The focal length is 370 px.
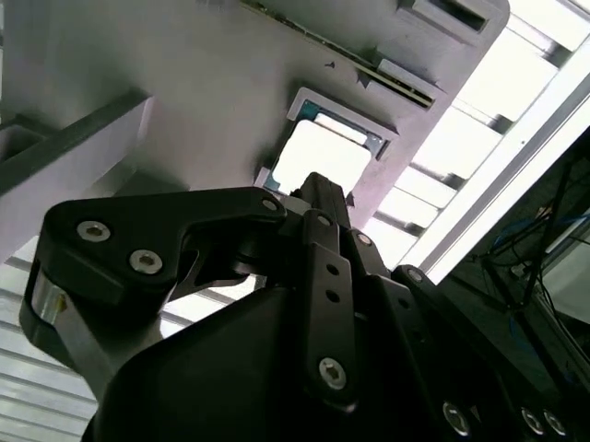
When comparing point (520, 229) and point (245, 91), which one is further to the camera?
point (520, 229)

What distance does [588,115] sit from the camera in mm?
195

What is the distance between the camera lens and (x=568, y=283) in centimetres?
112.9

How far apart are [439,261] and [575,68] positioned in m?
0.134

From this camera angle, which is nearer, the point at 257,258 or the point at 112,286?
the point at 112,286

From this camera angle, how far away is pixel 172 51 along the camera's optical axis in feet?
0.594

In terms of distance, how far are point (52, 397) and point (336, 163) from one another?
0.376 m

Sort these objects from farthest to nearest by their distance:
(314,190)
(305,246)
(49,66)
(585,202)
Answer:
(585,202) > (49,66) > (314,190) > (305,246)

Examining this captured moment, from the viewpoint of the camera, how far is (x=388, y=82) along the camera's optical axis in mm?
157

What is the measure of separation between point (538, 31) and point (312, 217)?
15.4 centimetres

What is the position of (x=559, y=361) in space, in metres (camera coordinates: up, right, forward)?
(-0.337, 0.622, 0.846)

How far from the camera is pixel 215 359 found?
0.066 m

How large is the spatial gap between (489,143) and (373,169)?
6.7 centimetres

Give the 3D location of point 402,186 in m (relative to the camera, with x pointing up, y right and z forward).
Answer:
(0.019, 0.066, 0.223)

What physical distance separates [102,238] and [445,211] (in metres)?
0.207

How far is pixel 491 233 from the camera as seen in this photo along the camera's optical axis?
118.8cm

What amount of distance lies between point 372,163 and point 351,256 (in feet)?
0.330

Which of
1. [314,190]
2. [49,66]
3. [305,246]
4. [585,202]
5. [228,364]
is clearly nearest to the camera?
[228,364]

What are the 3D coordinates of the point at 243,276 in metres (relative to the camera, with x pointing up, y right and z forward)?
(-0.018, -0.015, 0.113)

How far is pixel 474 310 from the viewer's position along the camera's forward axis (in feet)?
4.689

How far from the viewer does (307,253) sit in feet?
0.325

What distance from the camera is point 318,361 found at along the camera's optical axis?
0.217ft

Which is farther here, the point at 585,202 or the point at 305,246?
the point at 585,202
